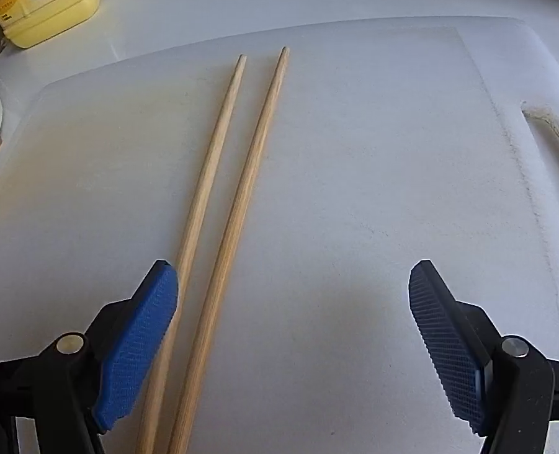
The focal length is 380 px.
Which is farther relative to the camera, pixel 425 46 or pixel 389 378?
pixel 425 46

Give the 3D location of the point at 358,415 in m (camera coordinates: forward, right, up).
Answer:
(0.115, 0.026, -0.064)

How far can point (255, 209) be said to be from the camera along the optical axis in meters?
0.16

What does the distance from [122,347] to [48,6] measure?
0.42 metres

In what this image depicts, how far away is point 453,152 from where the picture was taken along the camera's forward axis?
0.16 m

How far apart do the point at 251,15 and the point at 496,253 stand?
0.24 m

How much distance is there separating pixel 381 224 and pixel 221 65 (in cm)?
14.4

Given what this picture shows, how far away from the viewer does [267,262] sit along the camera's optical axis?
0.489 feet

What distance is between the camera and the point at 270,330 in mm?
136

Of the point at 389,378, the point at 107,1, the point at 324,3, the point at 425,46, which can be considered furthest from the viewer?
the point at 107,1

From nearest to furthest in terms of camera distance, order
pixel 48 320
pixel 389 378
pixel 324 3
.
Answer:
pixel 389 378, pixel 48 320, pixel 324 3

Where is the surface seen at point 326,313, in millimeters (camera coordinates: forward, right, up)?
(135, 16, -31)

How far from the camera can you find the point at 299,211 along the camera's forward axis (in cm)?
15.7

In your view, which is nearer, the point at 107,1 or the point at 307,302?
the point at 307,302

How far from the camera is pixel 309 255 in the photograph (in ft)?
0.48

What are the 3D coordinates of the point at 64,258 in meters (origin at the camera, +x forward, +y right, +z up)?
(0.172, -0.109, -0.019)

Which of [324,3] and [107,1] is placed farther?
[107,1]

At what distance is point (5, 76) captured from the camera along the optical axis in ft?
1.11

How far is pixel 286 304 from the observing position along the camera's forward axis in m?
0.14

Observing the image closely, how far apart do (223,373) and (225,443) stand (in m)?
0.03

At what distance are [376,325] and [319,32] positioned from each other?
0.588ft

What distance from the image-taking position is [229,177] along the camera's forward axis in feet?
0.57

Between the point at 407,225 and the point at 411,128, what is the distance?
0.168 feet
